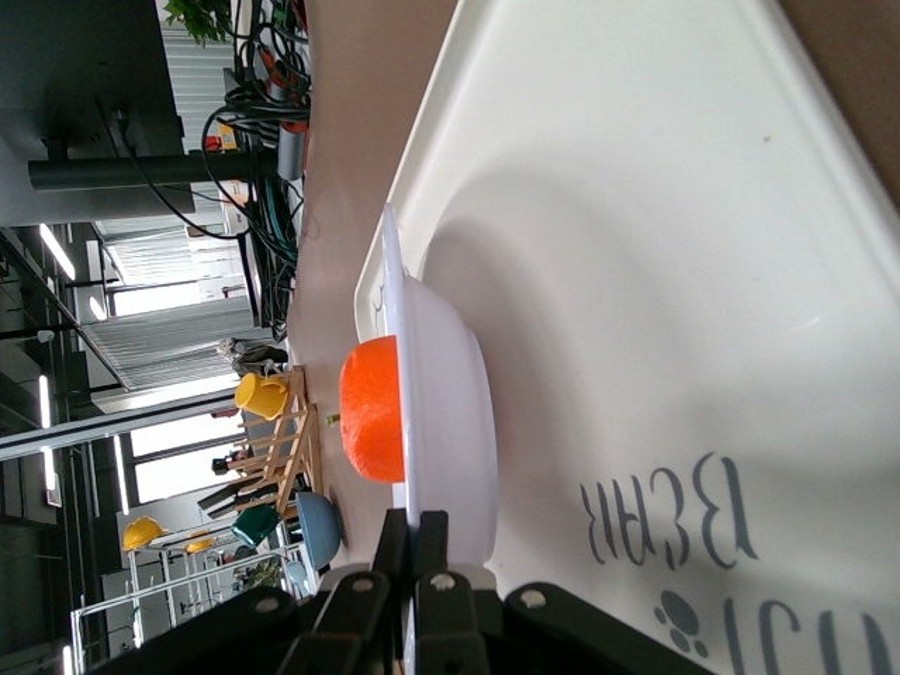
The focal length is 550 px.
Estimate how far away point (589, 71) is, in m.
0.162
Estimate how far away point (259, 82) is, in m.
0.654
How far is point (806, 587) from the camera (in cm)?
12.6
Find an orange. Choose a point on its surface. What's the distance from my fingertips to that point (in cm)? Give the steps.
Where the fingertips would meet: pixel (417, 537), depth ≈ 16.4 cm
Orange: pixel (370, 380), depth ≈ 24.1 cm
Ahead = object depth − fingertip depth = 24.1 − 16.4 = 7.7 cm
Right of the fingertips ≈ -2.6 cm
Down from the fingertips ≈ -4.2 cm
Total distance = √(ahead² + right² + down²) = √(7.7² + (-2.6)² + (-4.2)²) = 9.1 cm
